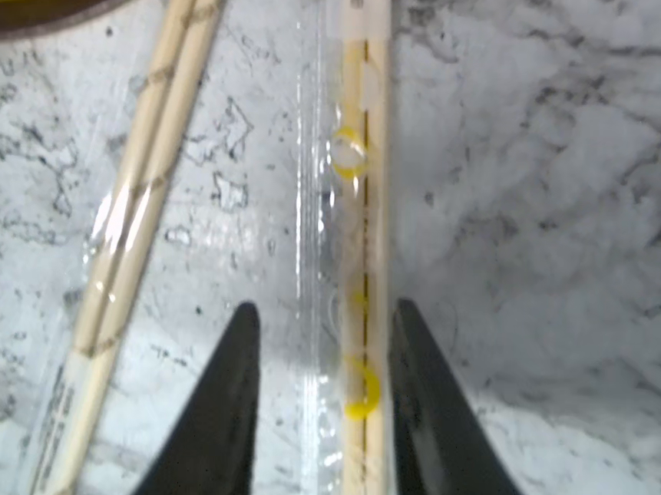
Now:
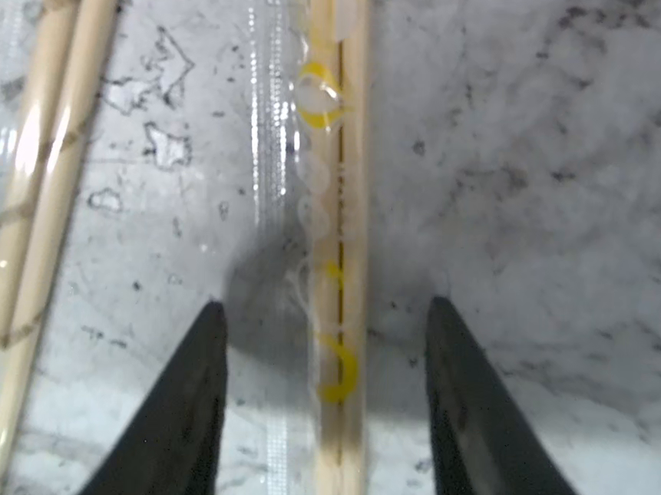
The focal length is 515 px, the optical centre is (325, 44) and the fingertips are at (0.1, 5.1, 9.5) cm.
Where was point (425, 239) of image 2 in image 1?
[436, 277]
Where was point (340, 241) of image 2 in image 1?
[365, 273]
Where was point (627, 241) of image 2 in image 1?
[606, 284]
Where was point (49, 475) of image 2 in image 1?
[112, 486]
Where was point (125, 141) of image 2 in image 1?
[197, 187]
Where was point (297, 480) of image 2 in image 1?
out of view
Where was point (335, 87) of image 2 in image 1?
[362, 146]
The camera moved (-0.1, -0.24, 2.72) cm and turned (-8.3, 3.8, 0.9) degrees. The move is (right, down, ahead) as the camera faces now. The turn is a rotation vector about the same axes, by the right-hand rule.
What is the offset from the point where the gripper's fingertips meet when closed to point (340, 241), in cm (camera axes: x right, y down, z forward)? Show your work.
Same point in image 1: (365, 273)
Lens distortion: small, but non-square pixels can throw off triangulation
Depth by eye ≈ 9.3 cm
Right of the camera ≈ 0.3 cm
Down from the camera ≈ 3.3 cm
From the fingertips = (right, down, depth) − fingertips = (0.3, 3.3, 9.3) − (0.1, 5.1, 9.5) = (0.2, -1.8, -0.2) cm
Is that point where the fingertips would close? maybe
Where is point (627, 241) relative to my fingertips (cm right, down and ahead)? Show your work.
Same point in image 1: (606, 284)
Lens distortion: small
With the camera's turn undone = (606, 284) rotated by (8.3, -3.8, -0.9) degrees = (553, 189)
Disparity in x = 553 − 627 = -74 px
Pixels from centre = 553 − 325 = 228 px
Depth = (focal length × move right − pixels from centre × move ahead) ÷ disparity = (515 × (-0.1) − 228 × 2.72) ÷ (-74) = (-51.5 − 620.16) ÷ (-74) = -671.66 ÷ (-74) = 9.1 cm
Right of the camera ≈ 5.3 cm
Down from the camera ≈ 3.3 cm
From the fingertips = (right, down, depth) − fingertips = (5.3, 3.3, 9.1) − (0.1, 5.1, 9.5) = (5.2, -1.8, -0.4) cm
Is that point where the fingertips would close? no
